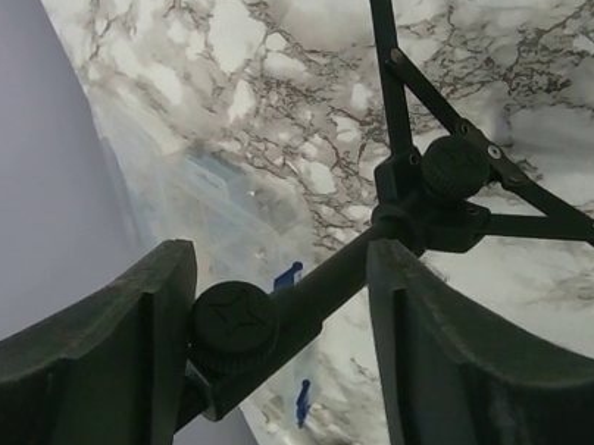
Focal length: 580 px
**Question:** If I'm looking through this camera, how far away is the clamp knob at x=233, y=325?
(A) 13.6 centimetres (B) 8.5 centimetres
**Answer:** (A)

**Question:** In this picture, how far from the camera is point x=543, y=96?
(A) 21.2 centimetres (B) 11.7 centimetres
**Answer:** (A)

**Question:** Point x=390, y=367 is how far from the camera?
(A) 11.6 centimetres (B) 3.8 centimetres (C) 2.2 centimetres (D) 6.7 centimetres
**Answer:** (A)

